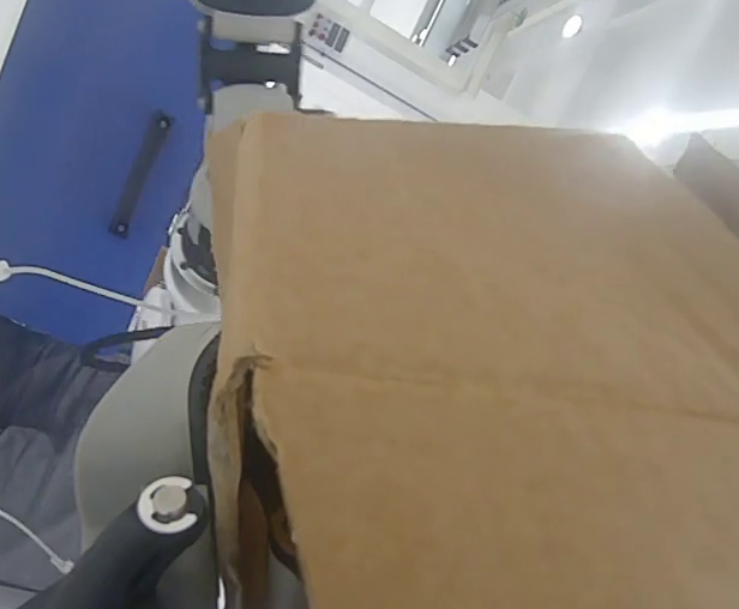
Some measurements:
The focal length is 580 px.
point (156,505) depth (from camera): 7.7cm
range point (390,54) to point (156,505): 689.1cm
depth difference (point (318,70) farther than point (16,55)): 579.2cm
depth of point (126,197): 59.9cm
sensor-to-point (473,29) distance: 716.1cm
